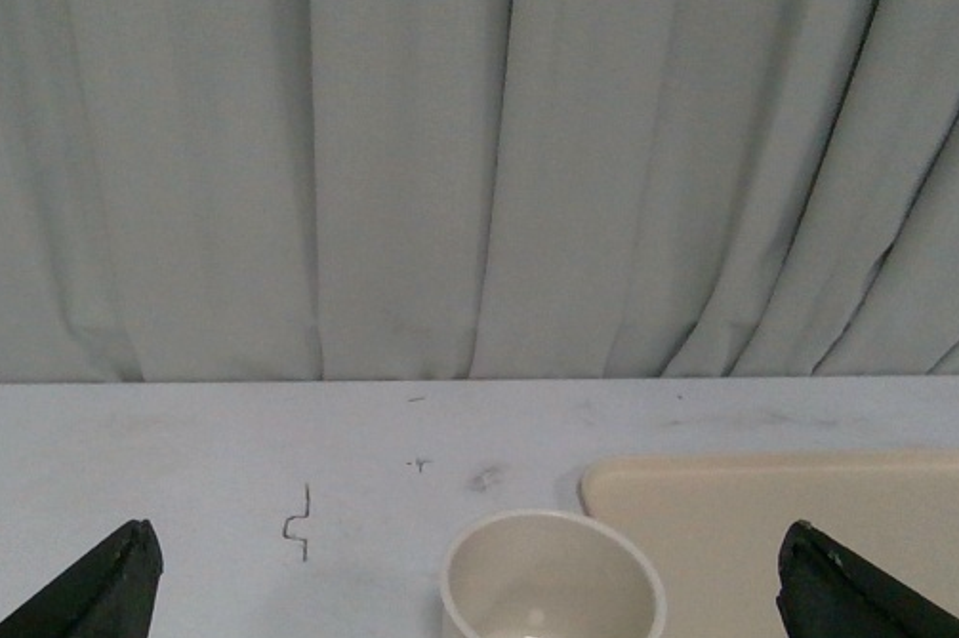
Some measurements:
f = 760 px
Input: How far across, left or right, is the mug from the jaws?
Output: 7.8cm right
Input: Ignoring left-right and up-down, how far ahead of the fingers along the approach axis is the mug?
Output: 20.3cm
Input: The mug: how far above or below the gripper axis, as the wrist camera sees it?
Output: 23.1cm down
